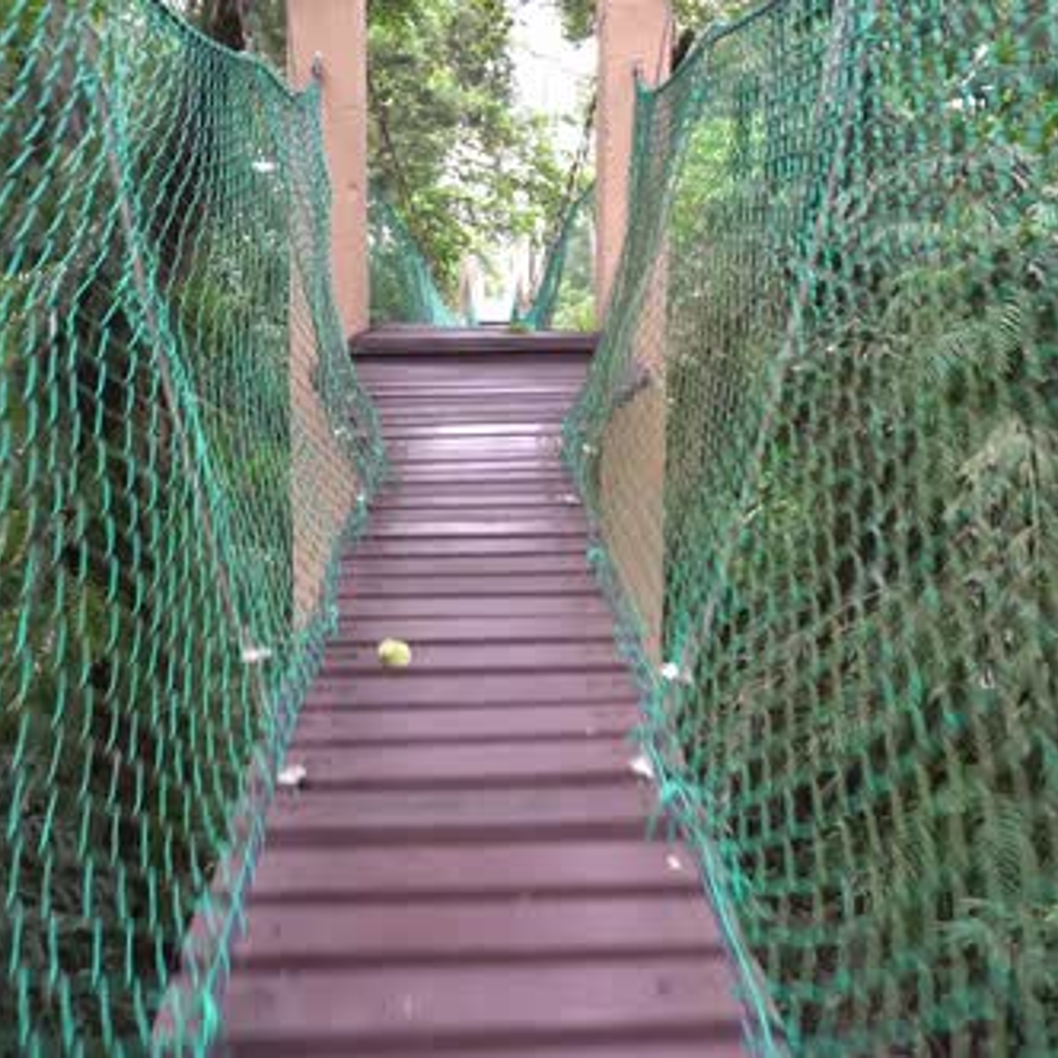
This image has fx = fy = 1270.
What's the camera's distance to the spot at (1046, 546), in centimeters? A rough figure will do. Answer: 190 cm
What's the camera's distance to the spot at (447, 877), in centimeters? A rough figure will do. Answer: 176 cm
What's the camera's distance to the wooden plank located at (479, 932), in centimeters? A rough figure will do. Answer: 169 cm
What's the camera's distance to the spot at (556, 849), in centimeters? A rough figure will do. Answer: 180 cm
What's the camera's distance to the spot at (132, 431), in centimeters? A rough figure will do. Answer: 183 cm
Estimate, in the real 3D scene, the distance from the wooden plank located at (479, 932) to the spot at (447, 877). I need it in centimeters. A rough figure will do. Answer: 10 cm
